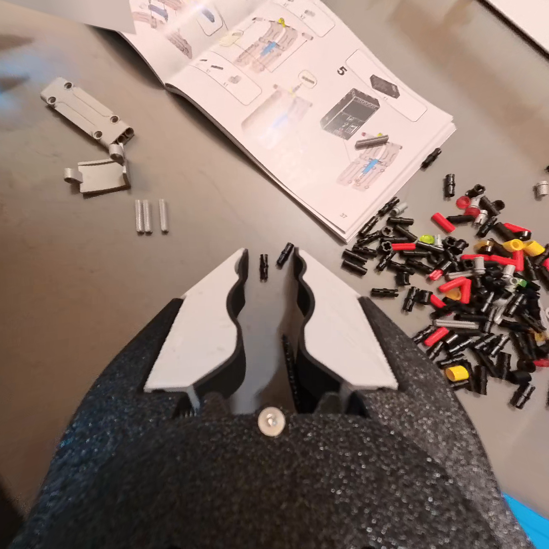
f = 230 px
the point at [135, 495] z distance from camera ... 4 centimetres.
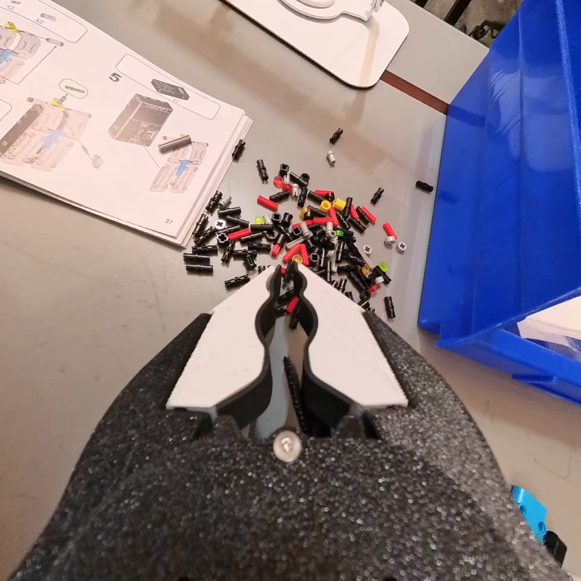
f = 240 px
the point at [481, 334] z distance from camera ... 12 centimetres.
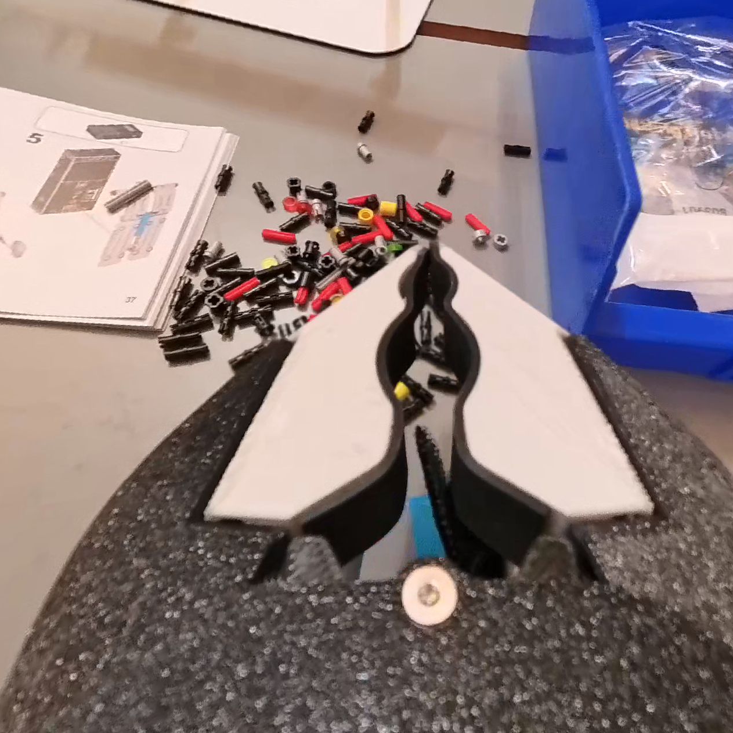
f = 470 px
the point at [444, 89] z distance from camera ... 28 centimetres.
